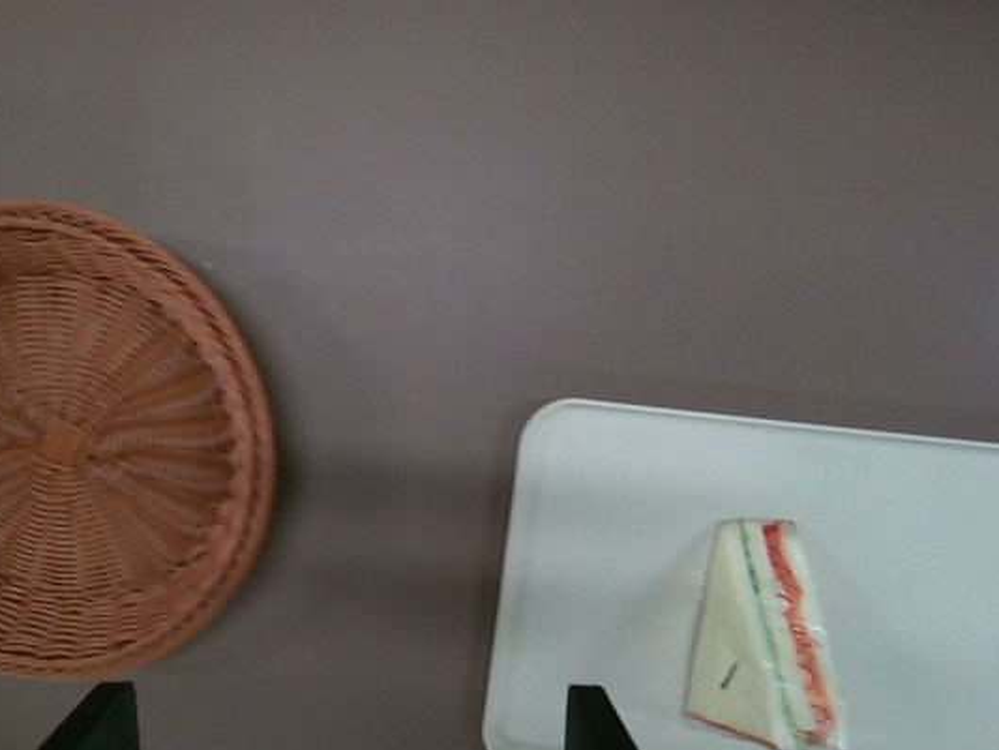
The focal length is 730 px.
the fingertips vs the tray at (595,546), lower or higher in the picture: Lower
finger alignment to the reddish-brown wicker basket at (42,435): Left 23 cm; up 2 cm
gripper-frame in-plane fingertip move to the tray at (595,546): Right 14 cm; down 6 cm
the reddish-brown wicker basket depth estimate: 48 cm
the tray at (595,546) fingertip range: 35 cm
